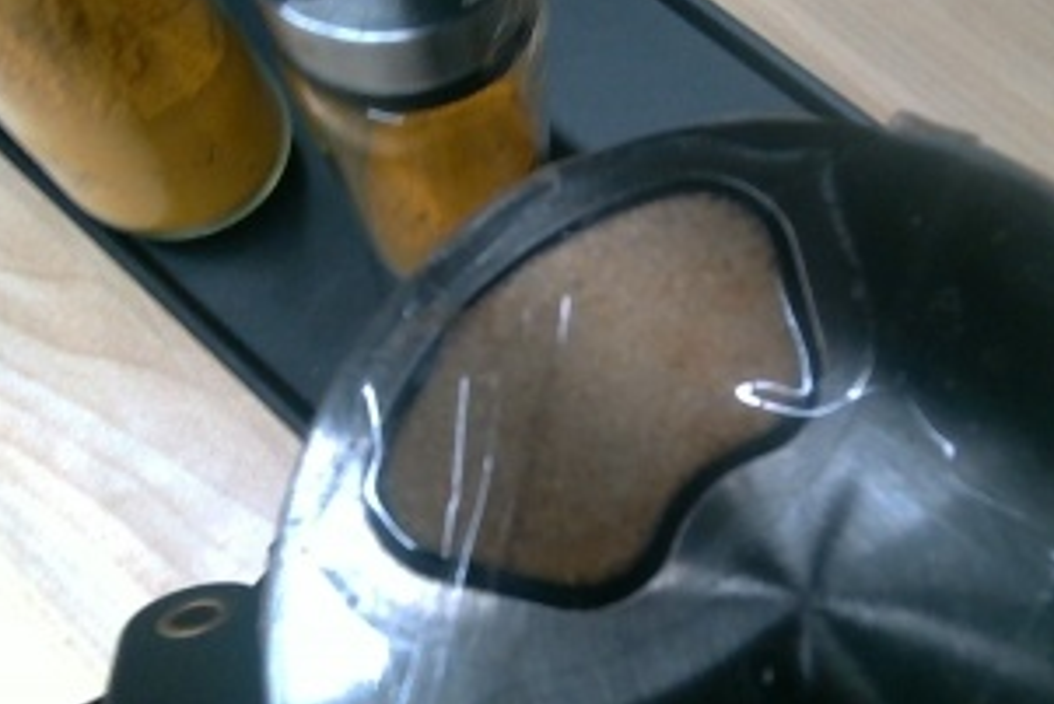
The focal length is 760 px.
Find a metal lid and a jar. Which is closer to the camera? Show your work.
Metal lid: pixel (386, 40), depth ≈ 15.9 cm
Jar: pixel (110, 68), depth ≈ 20.1 cm
Compare the depths: 15.9 < 20.1
Closer: metal lid
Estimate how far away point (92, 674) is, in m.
0.233
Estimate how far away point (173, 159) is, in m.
0.232
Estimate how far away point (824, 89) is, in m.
0.305
